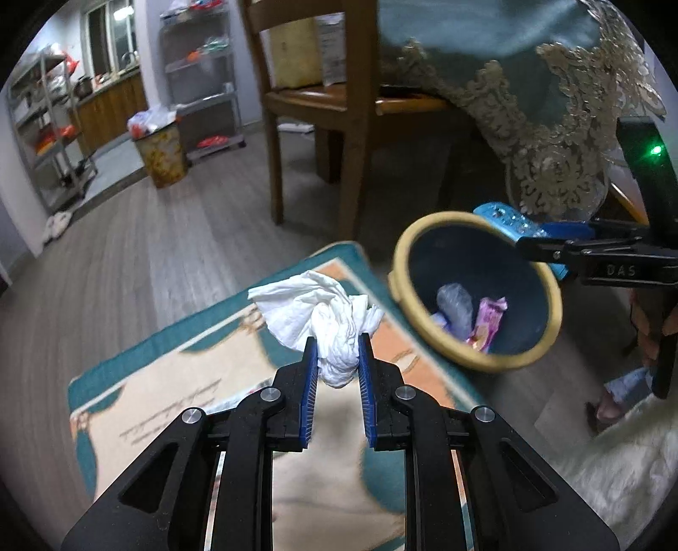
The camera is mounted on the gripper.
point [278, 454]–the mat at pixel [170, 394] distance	14.5 cm
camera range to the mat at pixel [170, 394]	23.4 cm
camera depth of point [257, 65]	42.3 cm
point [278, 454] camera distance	20.7 cm
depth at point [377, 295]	31.9 cm
